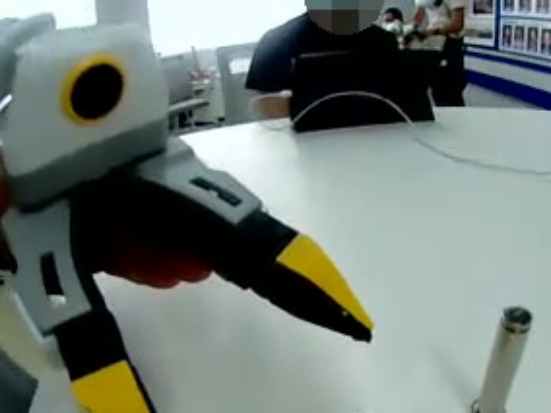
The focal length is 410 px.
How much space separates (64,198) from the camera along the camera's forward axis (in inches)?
5.83

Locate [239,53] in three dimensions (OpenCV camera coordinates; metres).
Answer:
(-0.162, -0.618, 1.563)

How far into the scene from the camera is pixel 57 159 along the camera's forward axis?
13.5cm

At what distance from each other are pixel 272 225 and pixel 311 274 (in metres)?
0.028

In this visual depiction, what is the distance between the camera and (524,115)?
0.681 m

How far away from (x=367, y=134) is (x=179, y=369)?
0.456 metres

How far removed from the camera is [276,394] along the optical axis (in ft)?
0.570

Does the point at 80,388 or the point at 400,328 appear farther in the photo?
the point at 400,328

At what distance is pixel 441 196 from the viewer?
13.73 inches

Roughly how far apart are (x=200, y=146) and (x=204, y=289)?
1.303ft

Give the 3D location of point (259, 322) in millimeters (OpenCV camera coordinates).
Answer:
(-10, 65, 223)

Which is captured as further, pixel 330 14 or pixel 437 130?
pixel 330 14

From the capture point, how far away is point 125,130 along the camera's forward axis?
0.502ft

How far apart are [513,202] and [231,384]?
0.292 m

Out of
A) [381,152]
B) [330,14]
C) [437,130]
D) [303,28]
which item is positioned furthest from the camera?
[303,28]

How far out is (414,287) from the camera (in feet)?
0.762

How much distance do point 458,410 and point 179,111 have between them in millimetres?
3991

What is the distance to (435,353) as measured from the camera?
18.0cm

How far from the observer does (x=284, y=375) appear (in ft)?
0.605

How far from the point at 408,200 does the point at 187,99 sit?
4177 mm

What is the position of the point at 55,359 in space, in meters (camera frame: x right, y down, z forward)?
(-0.144, 0.085, 0.219)

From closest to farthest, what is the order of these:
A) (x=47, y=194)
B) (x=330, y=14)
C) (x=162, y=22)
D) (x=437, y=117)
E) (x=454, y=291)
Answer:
1. (x=47, y=194)
2. (x=454, y=291)
3. (x=437, y=117)
4. (x=330, y=14)
5. (x=162, y=22)

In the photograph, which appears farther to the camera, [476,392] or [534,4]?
[534,4]
